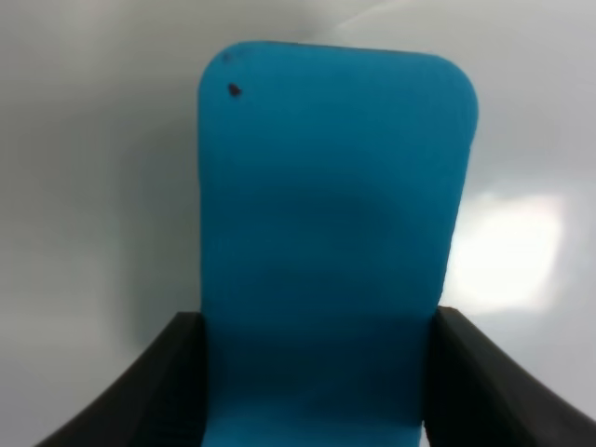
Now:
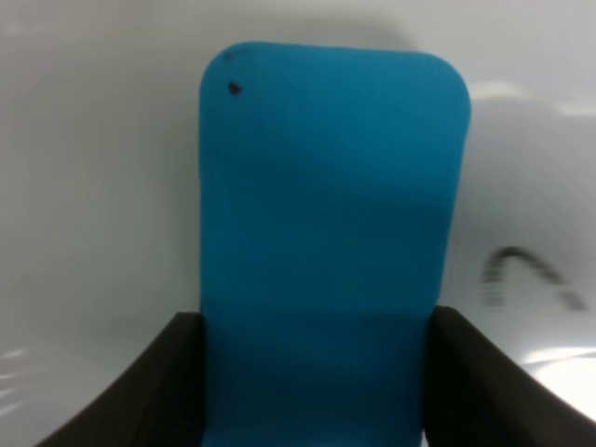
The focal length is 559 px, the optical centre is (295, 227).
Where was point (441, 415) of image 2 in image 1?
on the gripper
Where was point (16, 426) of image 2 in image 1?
out of view
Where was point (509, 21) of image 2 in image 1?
out of view
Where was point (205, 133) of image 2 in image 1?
moved
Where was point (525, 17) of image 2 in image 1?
out of view
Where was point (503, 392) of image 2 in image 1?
on the gripper
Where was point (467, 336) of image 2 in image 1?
on the gripper
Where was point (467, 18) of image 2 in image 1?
out of view
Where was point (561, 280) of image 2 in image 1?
out of view
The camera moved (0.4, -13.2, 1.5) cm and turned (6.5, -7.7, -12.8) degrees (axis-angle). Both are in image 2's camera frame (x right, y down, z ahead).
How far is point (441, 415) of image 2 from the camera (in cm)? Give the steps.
Match in image 1: it moves with the camera, so can't triangulate
Estimated depth ≈ 10.8 cm
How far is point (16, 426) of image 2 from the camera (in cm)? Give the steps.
Match in image 1: out of view, so can't triangulate
Estimated depth ≈ 14.2 cm
